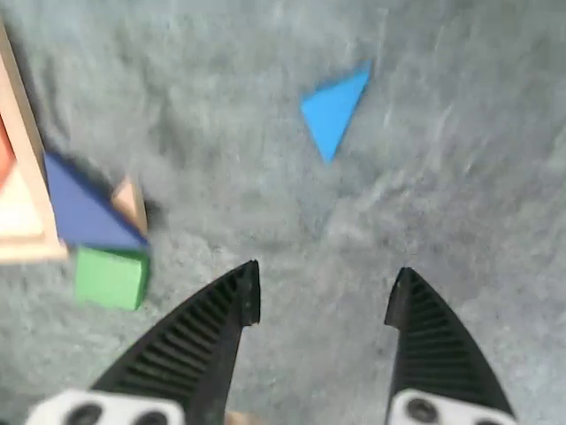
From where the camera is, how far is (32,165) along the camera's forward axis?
7.84 inches

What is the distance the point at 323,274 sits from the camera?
0.230m

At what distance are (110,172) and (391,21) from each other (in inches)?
6.05

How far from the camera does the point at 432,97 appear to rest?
7.42 inches

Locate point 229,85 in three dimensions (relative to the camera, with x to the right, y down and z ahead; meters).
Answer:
(-0.023, -0.057, 0.189)

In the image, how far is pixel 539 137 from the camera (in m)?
0.194

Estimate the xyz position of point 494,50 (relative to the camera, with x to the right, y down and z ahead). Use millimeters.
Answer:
(96, -70, 179)

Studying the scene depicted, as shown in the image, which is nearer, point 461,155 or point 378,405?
point 461,155

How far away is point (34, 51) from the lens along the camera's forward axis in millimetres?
186

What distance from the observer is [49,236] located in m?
0.215

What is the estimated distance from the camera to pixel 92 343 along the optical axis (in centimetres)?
25.7

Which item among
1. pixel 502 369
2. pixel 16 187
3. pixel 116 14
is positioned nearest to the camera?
pixel 116 14

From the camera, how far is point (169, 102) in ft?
0.633

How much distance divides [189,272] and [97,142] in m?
0.086

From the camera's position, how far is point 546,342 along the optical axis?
0.243m

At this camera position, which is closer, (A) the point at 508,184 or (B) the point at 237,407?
(A) the point at 508,184

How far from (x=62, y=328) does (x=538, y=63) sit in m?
0.298

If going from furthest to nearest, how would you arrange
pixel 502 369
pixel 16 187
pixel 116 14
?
pixel 502 369
pixel 16 187
pixel 116 14

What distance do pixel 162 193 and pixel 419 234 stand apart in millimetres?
139

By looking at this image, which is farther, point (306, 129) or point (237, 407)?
point (237, 407)

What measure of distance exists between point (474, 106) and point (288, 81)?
0.288 feet

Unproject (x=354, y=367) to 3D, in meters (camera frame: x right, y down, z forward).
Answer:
(0.048, 0.102, 0.258)

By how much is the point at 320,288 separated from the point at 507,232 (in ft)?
0.343
